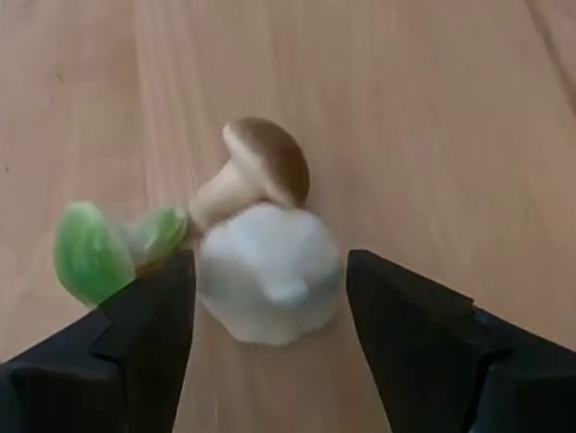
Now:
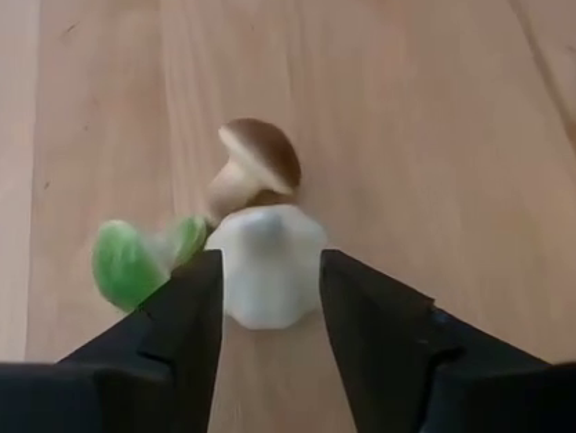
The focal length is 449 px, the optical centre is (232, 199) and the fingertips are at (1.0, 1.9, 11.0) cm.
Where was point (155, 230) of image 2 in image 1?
[126, 217]
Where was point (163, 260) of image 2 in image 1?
[134, 253]
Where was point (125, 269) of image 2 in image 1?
[88, 257]
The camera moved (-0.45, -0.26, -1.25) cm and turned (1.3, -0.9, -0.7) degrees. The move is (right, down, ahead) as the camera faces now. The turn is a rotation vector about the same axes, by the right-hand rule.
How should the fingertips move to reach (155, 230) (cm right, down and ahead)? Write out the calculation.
Same point in image 1: (126, 217)
Lens distortion: small
Without the rotation = (126, 217) rotated by (-1.3, 0.9, 0.7) degrees = (133, 226)
Shift in x = 133 - 155 = -22 px
Pixels from centre = 133 - 232 = -99 px
Depth = (focal length * move right - pixels from centre * move ahead) / shift = (449 * (-0.45) - (-99) * (-1.25)) / (-22) = (-202.05 - 123.75) / (-22) = -325.8 / (-22) = 14.8 cm
Right of the camera = (x - centre x) * depth / focal length = (155 - 232) * 14.8 / 449 = -2.5 cm
Down from the camera = (y - centre y) * depth / focal length = (230 - 199) * 14.8 / 449 = 1.0 cm
From the fingertips = (right, down, depth) - fingertips = (-2.5, 1.0, 14.8) - (1.0, 1.9, 11.0) = (-3.5, -0.9, 3.8) cm
Between the fingers? no
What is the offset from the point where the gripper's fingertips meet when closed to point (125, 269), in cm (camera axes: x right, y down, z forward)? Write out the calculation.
Same point in image 1: (88, 257)
Lens distortion: small
Without the rotation = (88, 257) rotated by (-1.3, 0.9, 0.7) degrees = (95, 265)
Shift in x = 95 - 125 = -30 px
Pixels from centre = 95 - 232 = -137 px
Depth = (focal length * move right - pixels from centre * move ahead) / shift = (449 * (-0.45) - (-137) * (-1.25)) / (-30) = (-202.05 - 171.25) / (-30) = -373.3 / (-30) = 12.4 cm
Right of the camera = (x - centre x) * depth / focal length = (125 - 232) * 12.4 / 449 = -3.0 cm
Down from the camera = (y - centre y) * depth / focal length = (269 - 199) * 12.4 / 449 = 1.9 cm
From the fingertips = (right, down, depth) - fingertips = (-3.0, 1.9, 12.4) - (1.0, 1.9, 11.0) = (-4.0, 0.0, 1.4) cm
Between the fingers? maybe
